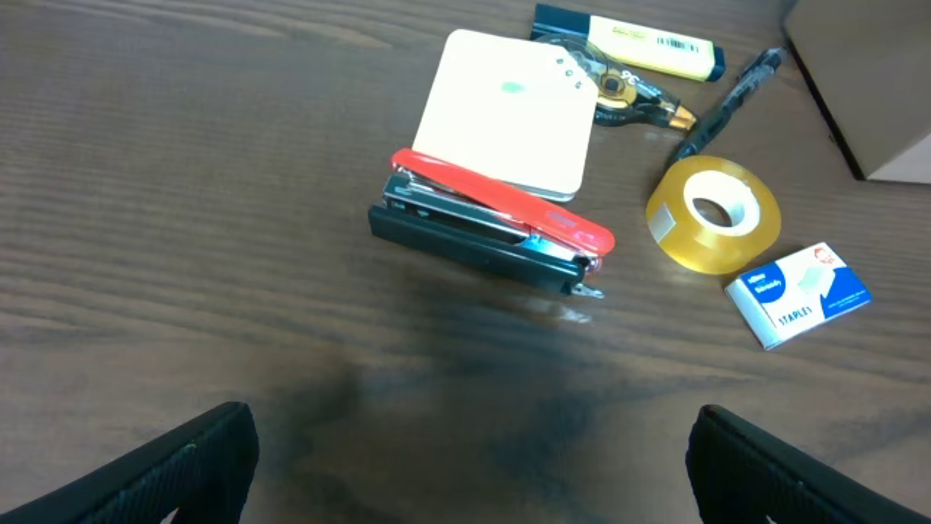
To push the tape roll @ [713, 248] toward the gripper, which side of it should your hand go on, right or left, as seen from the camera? right
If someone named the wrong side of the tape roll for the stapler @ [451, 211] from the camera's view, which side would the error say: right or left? right
